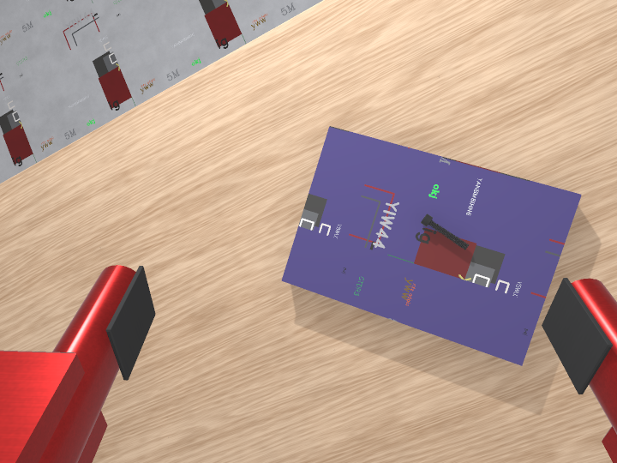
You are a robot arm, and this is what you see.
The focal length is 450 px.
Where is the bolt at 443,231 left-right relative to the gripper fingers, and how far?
right 9.4 centimeters

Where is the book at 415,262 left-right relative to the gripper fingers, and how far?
right 7.4 centimeters

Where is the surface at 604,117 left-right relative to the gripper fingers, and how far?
right 22.5 centimeters

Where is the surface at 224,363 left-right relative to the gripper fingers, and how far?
left 9.7 centimeters

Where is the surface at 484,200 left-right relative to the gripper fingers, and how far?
right 12.8 centimeters

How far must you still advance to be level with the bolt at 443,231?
21.5 centimeters

